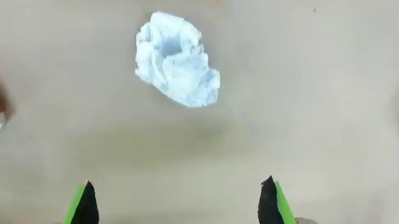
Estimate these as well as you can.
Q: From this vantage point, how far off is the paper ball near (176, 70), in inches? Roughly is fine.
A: 7 in
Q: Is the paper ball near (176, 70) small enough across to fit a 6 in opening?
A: yep
